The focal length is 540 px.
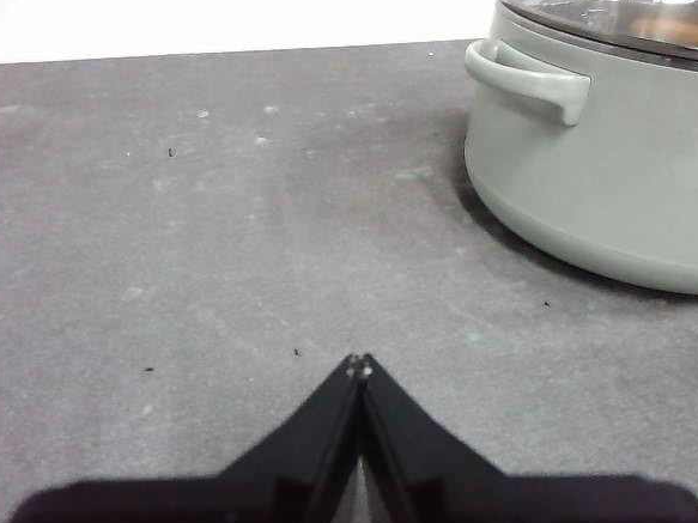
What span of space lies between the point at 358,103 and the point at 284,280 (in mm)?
299

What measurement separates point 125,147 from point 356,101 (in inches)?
9.27

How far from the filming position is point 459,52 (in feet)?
2.34

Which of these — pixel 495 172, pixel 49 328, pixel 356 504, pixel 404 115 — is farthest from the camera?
pixel 404 115

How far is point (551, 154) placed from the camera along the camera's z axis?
0.980 feet

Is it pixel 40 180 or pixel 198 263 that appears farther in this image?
pixel 40 180

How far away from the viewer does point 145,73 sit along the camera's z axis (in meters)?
0.64

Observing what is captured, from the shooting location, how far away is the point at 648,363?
0.28 metres

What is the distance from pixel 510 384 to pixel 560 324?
0.06 metres

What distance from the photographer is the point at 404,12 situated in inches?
29.20

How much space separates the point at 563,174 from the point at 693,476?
6.24 inches

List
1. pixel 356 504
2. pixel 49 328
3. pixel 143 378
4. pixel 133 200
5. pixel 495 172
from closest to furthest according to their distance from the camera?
pixel 356 504 < pixel 143 378 < pixel 49 328 < pixel 495 172 < pixel 133 200

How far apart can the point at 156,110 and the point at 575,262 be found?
1.382 ft

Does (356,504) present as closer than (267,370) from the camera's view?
Yes

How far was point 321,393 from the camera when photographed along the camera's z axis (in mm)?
108

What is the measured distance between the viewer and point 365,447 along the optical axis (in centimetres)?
10.9

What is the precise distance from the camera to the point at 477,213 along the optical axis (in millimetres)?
396

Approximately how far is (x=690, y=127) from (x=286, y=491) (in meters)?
0.27

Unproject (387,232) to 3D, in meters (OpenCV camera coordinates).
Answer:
(0.027, -0.020, 0.376)

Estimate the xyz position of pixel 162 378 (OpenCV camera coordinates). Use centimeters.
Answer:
(-9.2, 5.8, 27.1)

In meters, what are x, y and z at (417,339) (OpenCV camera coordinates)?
(0.037, 0.042, 0.294)

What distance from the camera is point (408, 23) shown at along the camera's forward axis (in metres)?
0.75

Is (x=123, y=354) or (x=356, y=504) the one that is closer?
(x=356, y=504)
